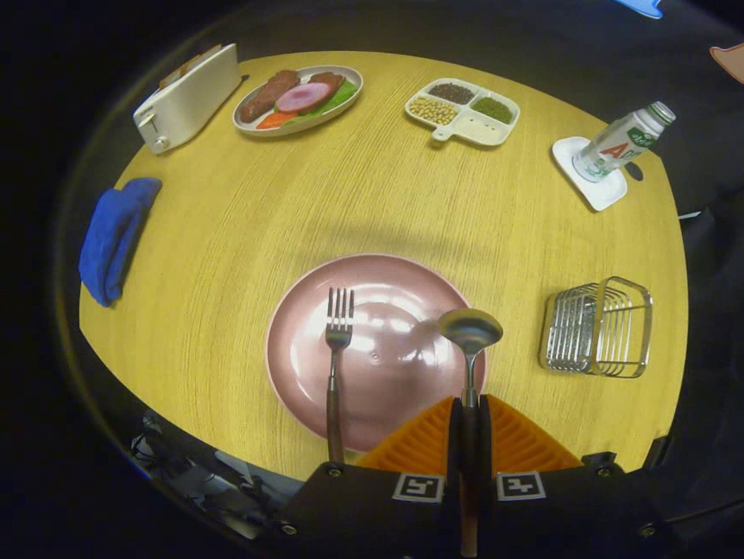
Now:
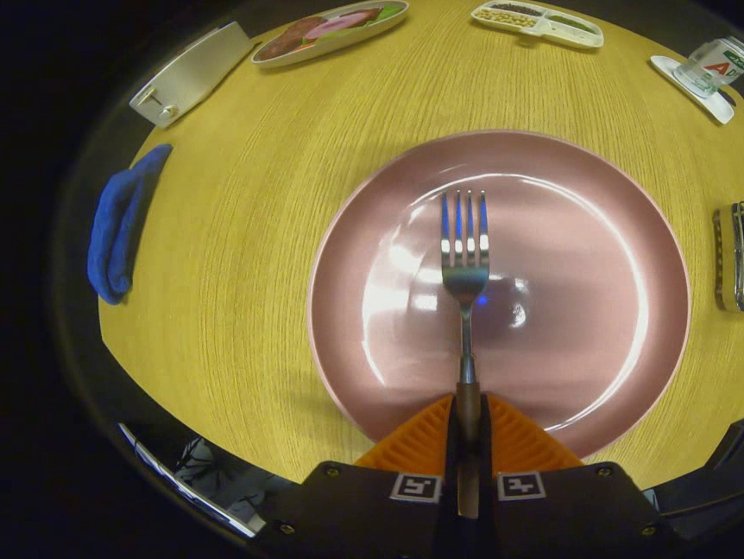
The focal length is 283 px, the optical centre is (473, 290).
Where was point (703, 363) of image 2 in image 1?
[525, 404]
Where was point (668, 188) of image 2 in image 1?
[505, 280]
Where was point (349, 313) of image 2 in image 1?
[285, 350]
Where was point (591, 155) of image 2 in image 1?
[430, 268]
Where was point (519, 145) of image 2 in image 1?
[387, 261]
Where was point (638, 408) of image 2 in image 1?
hidden
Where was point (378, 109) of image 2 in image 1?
[314, 213]
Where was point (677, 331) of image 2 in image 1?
[481, 379]
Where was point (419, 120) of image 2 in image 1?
[338, 228]
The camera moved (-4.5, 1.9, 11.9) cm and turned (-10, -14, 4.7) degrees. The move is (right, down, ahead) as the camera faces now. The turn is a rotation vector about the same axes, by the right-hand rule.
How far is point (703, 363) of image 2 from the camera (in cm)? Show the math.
In image 1: (525, 404)
Lens distortion: too large to triangulate
Estimated depth ≈ 16.2 cm
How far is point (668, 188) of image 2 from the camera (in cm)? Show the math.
In image 1: (505, 280)
Lens distortion: too large to triangulate
Estimated depth ≈ 16.8 cm
